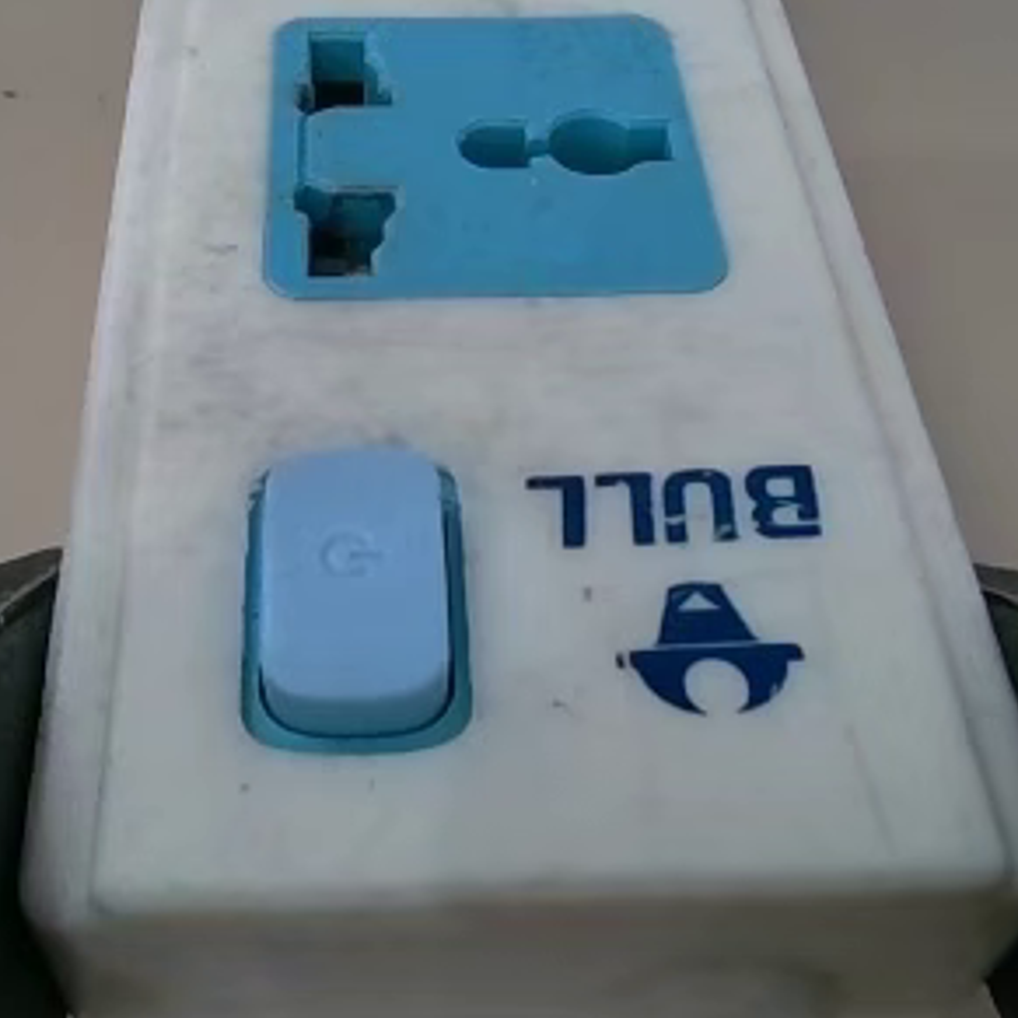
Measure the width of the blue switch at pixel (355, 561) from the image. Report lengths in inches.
0.4 inches
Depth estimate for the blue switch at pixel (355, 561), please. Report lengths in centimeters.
7.7 centimeters
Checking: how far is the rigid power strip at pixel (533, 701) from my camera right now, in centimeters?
7.5 centimeters
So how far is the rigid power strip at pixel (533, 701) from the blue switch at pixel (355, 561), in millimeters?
12 millimeters
